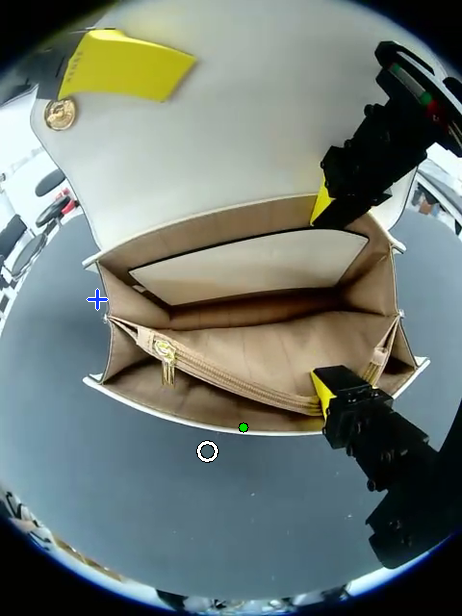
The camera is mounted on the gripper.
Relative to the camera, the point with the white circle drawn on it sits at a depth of 13.2 cm.
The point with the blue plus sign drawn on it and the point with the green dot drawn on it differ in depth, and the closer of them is the point with the green dot drawn on it.
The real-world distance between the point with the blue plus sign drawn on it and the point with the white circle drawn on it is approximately 23.0 cm.
